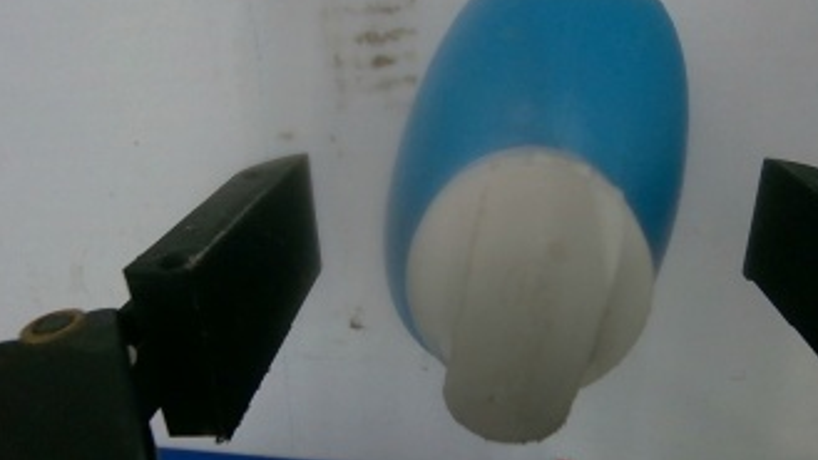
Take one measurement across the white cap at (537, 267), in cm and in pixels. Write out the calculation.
Physical span: about 3.0 cm
Opposite edges: (447, 368), (610, 186)
Span in the image = sqrt((610 - 447)^2 + (368 - 186)^2) = 244 px
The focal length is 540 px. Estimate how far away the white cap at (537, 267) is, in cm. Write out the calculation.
Depth = focal length * physical span / span in the image = 540 * 3.0 / 244 = 6.6 cm
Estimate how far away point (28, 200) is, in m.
0.28
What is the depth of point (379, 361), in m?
0.28
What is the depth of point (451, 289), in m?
0.07
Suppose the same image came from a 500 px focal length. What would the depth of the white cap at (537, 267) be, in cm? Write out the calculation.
Depth = focal length * physical span / span in the image = 500 * 3.0 / 244 = 6.1 cm
